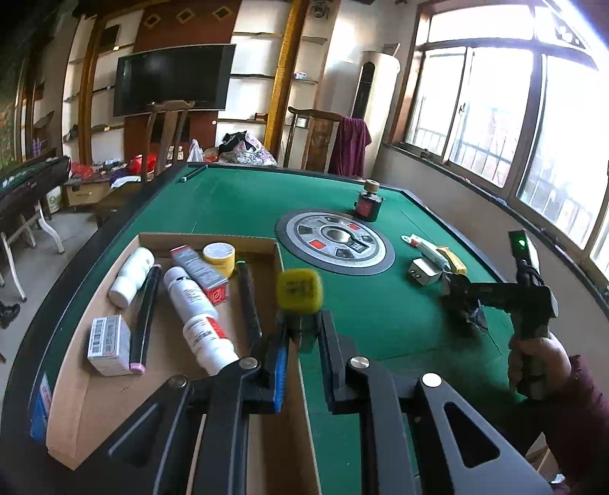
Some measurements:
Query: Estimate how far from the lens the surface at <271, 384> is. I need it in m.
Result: I'd estimate 0.067 meters.
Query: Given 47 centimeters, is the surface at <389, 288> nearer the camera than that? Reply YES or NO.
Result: YES
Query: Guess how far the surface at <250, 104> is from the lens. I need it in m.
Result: 1.880 meters from the camera.
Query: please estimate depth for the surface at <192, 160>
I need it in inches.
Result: Around 66.5 inches.
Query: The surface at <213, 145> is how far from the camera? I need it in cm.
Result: 200.3 centimeters or so.
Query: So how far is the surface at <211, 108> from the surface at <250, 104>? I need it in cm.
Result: Close to 38.7 centimeters.
